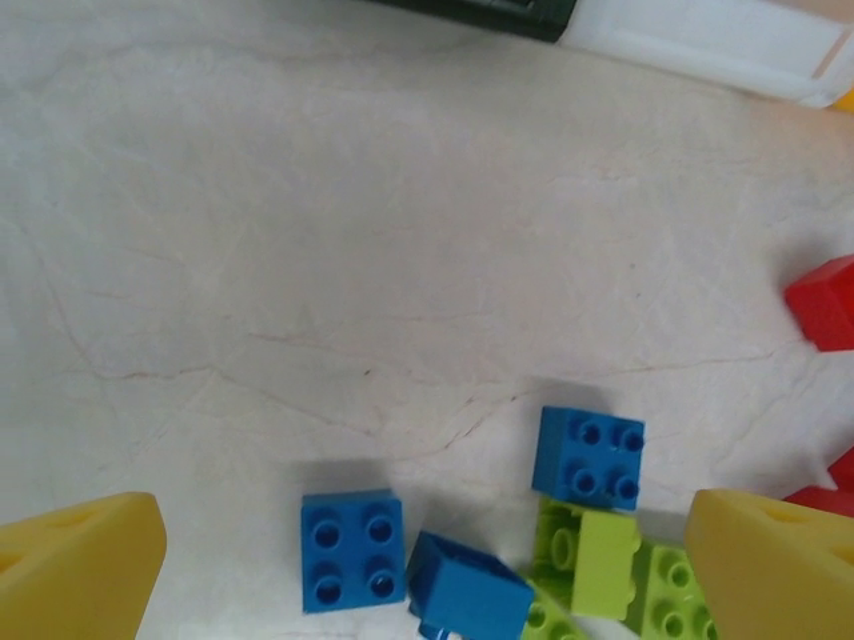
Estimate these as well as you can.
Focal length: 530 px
1. Which side of the gripper, right or left, faces toward the lime brick near (x=585, y=547) in the camera image?
right
2. Which arrow key, right or left, moves a cursor on this image from the blue lego near (x=351, y=532) toward the lime brick near (x=585, y=547)?
right
